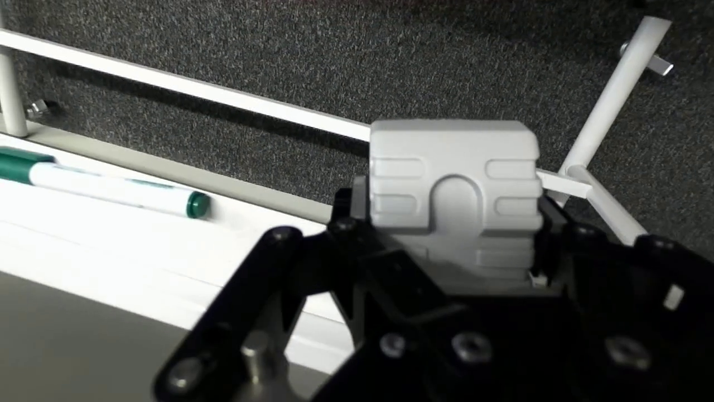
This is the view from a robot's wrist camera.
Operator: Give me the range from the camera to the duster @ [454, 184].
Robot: about 14.0 centimeters
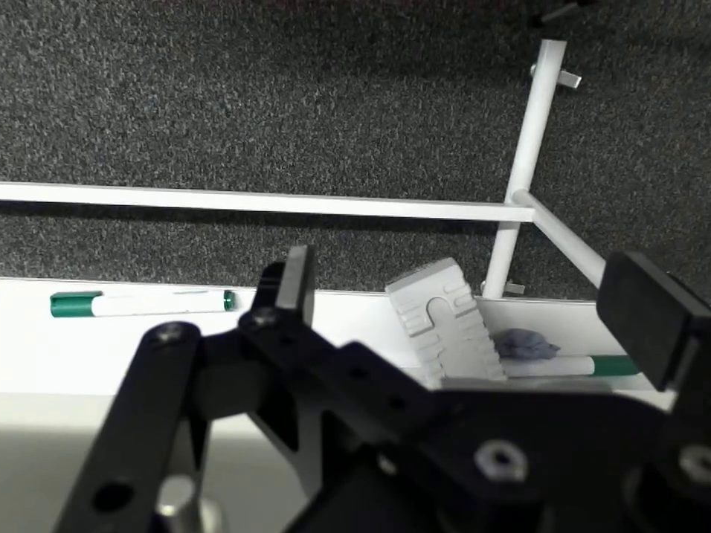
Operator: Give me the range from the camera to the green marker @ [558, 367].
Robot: about 44.1 centimeters
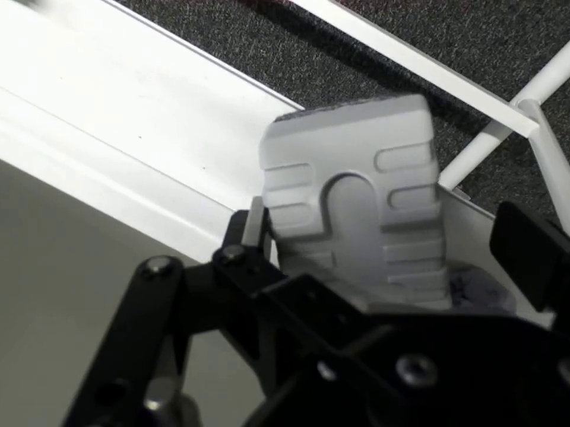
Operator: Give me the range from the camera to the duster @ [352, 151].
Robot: about 14.2 centimeters
